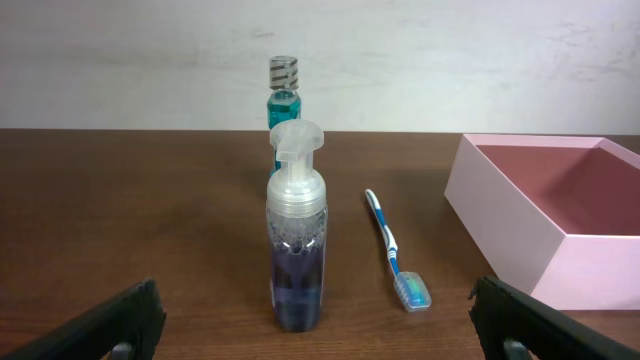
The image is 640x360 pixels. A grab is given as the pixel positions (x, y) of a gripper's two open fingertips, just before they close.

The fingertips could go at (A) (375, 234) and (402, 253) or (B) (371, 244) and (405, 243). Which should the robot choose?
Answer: B

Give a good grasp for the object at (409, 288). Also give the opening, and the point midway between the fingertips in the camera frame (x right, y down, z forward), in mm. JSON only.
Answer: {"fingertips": [[373, 242], [400, 239]], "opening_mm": 32, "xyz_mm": [74, 67, 362]}

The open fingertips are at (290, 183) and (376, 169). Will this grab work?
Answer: No

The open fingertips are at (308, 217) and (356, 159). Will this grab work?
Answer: No

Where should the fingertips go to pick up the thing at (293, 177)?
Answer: [[254, 174], [337, 179]]

